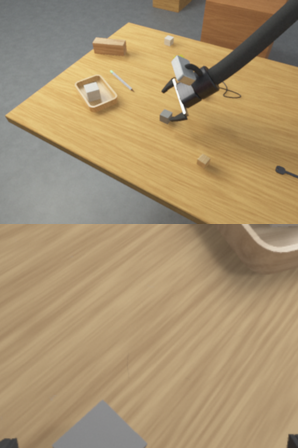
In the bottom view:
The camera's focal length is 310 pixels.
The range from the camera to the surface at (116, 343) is 17.5cm.
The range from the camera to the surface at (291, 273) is 22.4cm.
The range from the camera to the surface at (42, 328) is 17.4cm.
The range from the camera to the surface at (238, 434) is 15.5cm.
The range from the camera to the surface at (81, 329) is 17.6cm.
